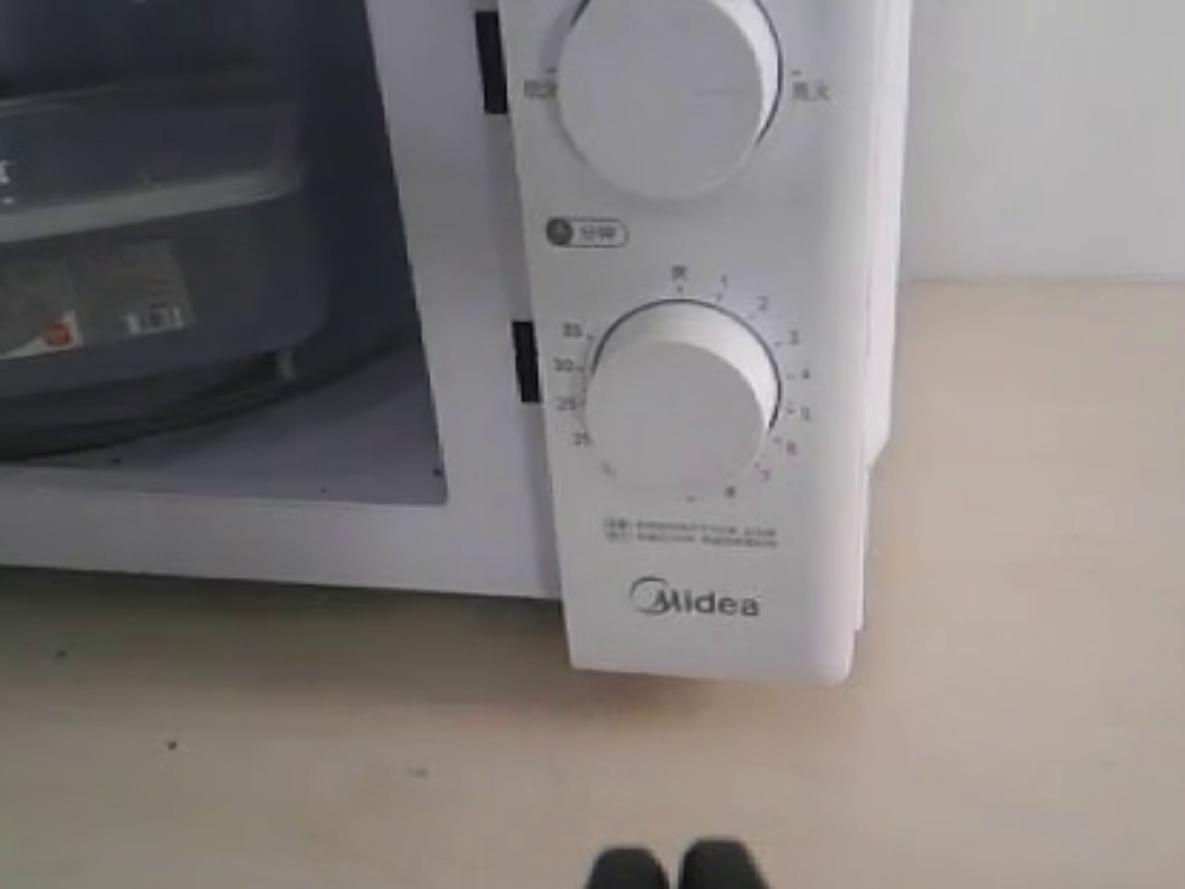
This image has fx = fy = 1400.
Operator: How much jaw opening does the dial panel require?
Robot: My estimate is 4.6 cm.
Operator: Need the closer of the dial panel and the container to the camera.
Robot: The dial panel.
